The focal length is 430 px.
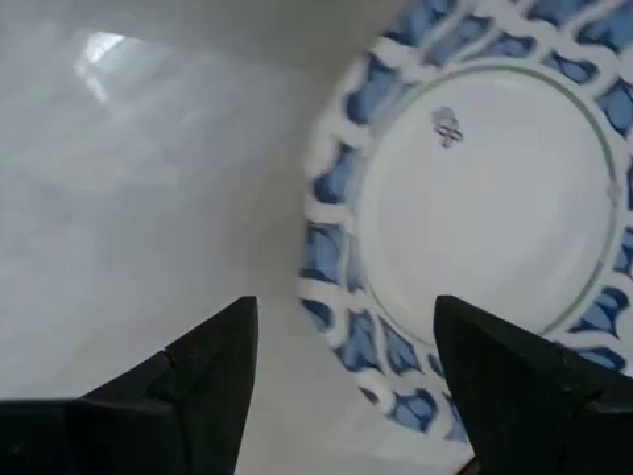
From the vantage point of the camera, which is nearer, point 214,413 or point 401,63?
point 214,413

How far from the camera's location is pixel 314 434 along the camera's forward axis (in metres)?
0.215

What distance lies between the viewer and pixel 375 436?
0.739 ft

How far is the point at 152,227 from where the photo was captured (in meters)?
0.170

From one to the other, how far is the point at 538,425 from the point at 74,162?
0.542ft

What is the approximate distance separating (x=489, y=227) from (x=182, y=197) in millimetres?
141

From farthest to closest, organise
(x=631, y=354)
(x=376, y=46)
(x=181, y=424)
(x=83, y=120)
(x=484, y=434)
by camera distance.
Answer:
(x=631, y=354) → (x=83, y=120) → (x=376, y=46) → (x=484, y=434) → (x=181, y=424)

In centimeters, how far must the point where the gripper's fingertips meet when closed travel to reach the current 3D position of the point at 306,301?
2.9

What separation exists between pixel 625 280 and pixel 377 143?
0.133 metres

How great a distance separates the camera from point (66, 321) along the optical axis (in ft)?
0.559

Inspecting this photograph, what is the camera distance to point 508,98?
0.190 m

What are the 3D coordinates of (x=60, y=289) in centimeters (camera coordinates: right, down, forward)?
(-10.2, 2.1, 16.7)

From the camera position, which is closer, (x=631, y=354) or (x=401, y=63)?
(x=401, y=63)

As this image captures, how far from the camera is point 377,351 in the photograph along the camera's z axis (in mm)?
156

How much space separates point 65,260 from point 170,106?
7.3cm

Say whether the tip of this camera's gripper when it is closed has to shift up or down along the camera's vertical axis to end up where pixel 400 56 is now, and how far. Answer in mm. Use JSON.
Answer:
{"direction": "up", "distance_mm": 75}

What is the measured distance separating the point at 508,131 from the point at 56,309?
0.682 feet

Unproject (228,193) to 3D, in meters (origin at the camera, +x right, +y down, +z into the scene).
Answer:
(-0.036, -0.018, 0.174)

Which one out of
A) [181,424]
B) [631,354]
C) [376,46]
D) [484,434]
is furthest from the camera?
[631,354]

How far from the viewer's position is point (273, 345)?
19.6cm

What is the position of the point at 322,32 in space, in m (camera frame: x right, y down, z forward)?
(0.002, -0.081, 0.169)

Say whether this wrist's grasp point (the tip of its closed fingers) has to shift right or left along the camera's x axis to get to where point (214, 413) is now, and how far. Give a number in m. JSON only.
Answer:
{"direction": "left", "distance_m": 0.025}

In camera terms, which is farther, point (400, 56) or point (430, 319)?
point (430, 319)

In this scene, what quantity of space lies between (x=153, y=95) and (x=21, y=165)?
54 millimetres

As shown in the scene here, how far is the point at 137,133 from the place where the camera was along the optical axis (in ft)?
0.527

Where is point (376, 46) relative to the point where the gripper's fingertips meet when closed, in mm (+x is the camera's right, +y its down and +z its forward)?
(9, -76, 15)

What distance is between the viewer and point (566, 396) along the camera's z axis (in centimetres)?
6.1
